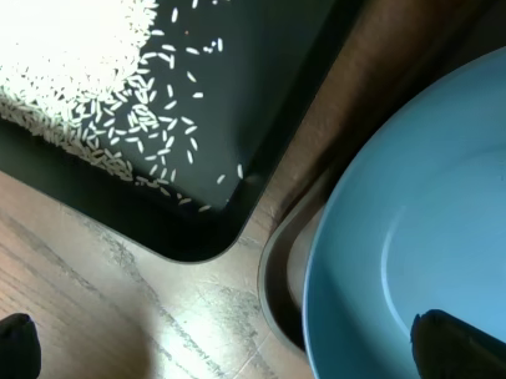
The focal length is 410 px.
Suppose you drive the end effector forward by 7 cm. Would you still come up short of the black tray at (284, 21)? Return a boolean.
true

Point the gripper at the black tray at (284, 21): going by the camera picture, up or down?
up

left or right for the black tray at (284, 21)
right

